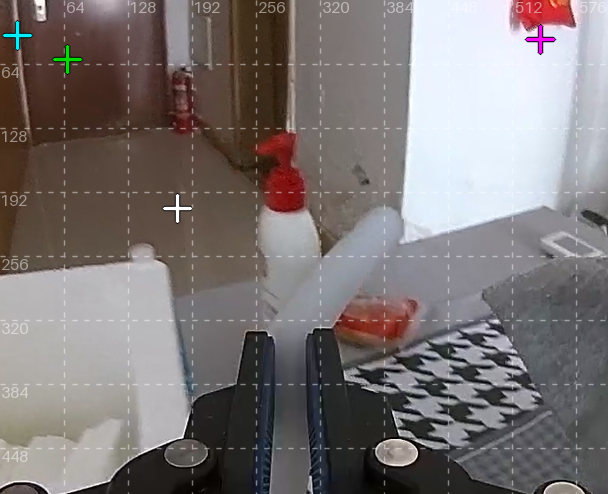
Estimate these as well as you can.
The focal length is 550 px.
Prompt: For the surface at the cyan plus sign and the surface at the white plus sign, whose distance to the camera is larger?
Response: The surface at the cyan plus sign is deeper.

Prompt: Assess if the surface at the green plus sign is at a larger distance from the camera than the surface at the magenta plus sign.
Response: Yes.

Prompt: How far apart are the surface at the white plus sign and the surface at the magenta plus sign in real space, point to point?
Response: approx 177 centimeters

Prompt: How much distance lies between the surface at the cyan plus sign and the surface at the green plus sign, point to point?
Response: About 40 centimeters, straight-line.

